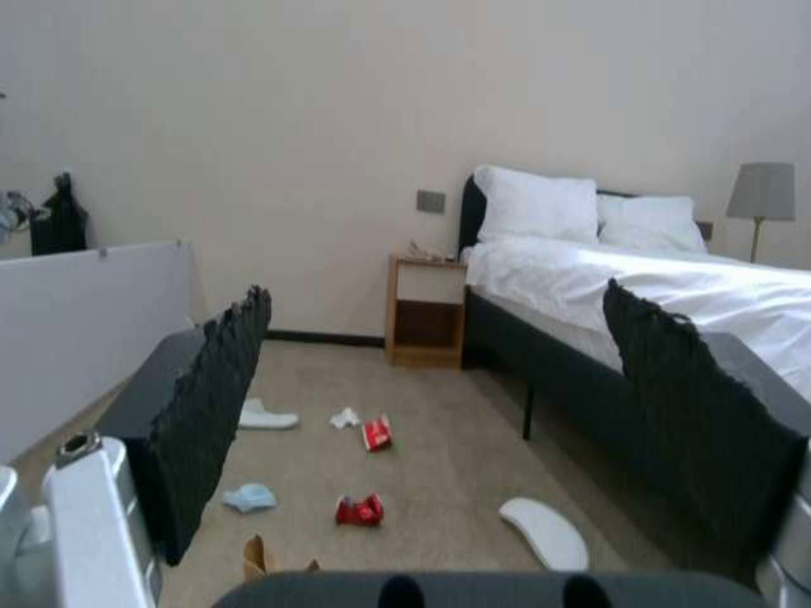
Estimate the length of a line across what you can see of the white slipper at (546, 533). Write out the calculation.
True size ≈ 10.5 cm
Opposite edges: (532, 547), (565, 518)
Size in the image = √((565 - 532)² + (547 - 518)²) = 44 px
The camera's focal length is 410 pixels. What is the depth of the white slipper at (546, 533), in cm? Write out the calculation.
Depth = focal length · true size / size in the image = 410 · 10.5 / 44 = 97.8 cm
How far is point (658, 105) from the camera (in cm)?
261.4
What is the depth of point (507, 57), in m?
2.437
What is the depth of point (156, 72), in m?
2.171
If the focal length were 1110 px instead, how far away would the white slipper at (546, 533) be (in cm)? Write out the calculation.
Depth = focal length · true size / size in the image = 1110 · 10.5 / 44 = 264.9 cm
